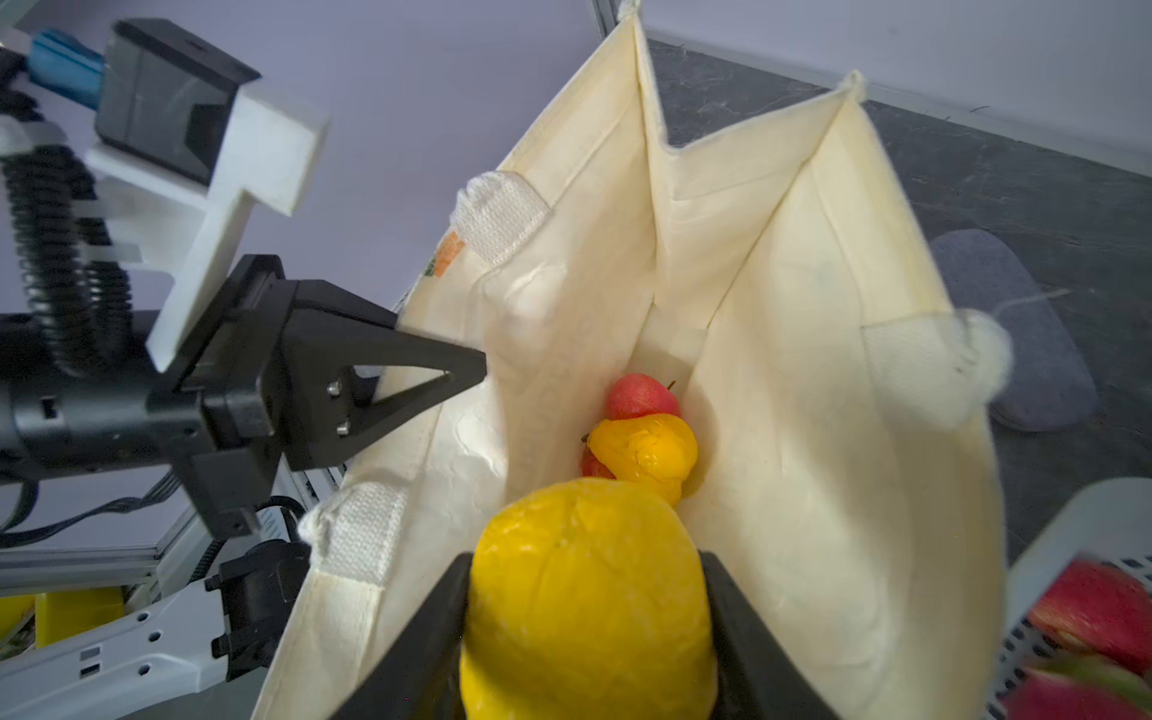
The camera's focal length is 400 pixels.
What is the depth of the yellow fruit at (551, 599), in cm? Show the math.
Real span ≈ 4.7 cm
Edges: (468, 599), (706, 599)
Apparent span = 706 - 468 = 238 px
Distance = focal length * real span / apparent span = 400 * 4.7 / 238 = 7.9 cm
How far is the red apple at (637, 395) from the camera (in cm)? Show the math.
Real span ≈ 5.7 cm
Edges: (608, 397), (672, 393)
Apparent span = sqrt((672 - 608)^2 + (397 - 393)^2) = 64 px
Distance = focal length * real span / apparent span = 400 * 5.7 / 64 = 35.6 cm
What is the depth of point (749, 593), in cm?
23.3
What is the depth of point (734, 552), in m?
0.260
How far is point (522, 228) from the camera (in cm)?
19.0
